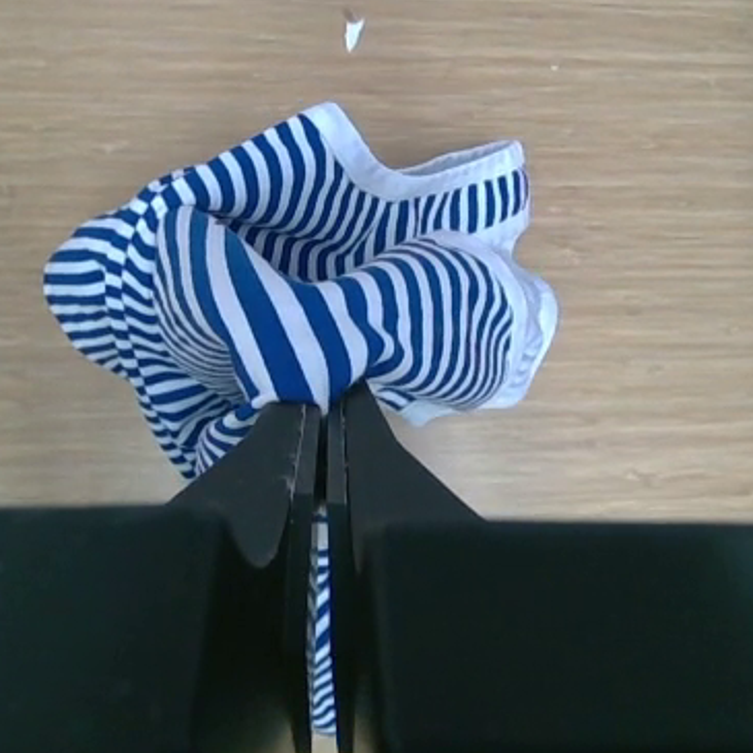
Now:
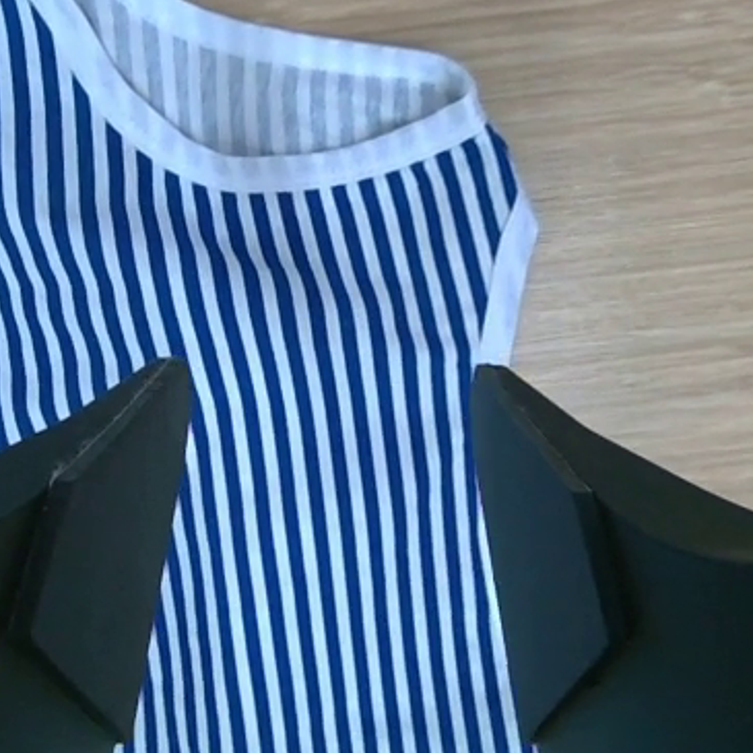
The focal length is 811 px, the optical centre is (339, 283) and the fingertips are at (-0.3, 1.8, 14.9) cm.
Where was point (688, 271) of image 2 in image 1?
[555, 365]
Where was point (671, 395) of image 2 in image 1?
[543, 447]
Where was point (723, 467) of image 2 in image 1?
[577, 503]
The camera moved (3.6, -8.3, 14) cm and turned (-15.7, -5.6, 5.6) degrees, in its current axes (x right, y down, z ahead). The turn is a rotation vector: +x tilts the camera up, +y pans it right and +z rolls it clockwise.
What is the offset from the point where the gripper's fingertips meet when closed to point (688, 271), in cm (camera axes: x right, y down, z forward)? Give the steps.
In image 1: (555, 365)
Lens distortion: small
Without the rotation = (555, 365) rotated by (15.7, 5.6, -5.6) degrees = (643, 114)
Parallax in y = 114 - 271 = -157 px
Pixels from centre = 114 - 283 = -169 px
Depth = (focal length * move down - pixels from centre * move ahead) / parallax = (811 * (-8.3) - (-169) * 14) / (-157) = (-6731.3 - (-2366)) / (-157) = -4365.3 / (-157) = 27.8 cm
Right of the camera = (x - centre x) * depth / focal length = (688 - 339) * 27.8 / 811 = 12.0 cm
Down from the camera = (y - centre y) * depth / focal length = (271 - 283) * 27.8 / 811 = -0.4 cm
From the fingertips = (right, down, depth) - fingertips = (12.0, -0.4, 27.8) - (-0.3, 1.8, 14.9) = (12.3, -2.2, 12.9) cm
Would closing now pinch that exact spot? no
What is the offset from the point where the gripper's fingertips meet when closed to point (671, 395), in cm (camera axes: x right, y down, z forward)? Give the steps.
In image 1: (543, 447)
Lens distortion: small
Without the rotation = (543, 447) rotated by (15.7, 5.6, -5.6) degrees = (631, 199)
Parallax in y = 199 - 395 = -196 px
Pixels from centre = 199 - 283 = -84 px
Depth = (focal length * move down - pixels from centre * move ahead) / parallax = (811 * (-8.3) - (-84) * 14) / (-196) = (-6731.3 - (-1176)) / (-196) = -5555.3 / (-196) = 28.3 cm
Right of the camera = (x - centre x) * depth / focal length = (671 - 339) * 28.3 / 811 = 11.6 cm
Down from the camera = (y - centre y) * depth / focal length = (395 - 283) * 28.3 / 811 = 3.9 cm
From the fingertips = (right, down, depth) - fingertips = (11.6, 3.9, 28.3) - (-0.3, 1.8, 14.9) = (11.9, 2.1, 13.4) cm
Would closing now pinch that exact spot? no
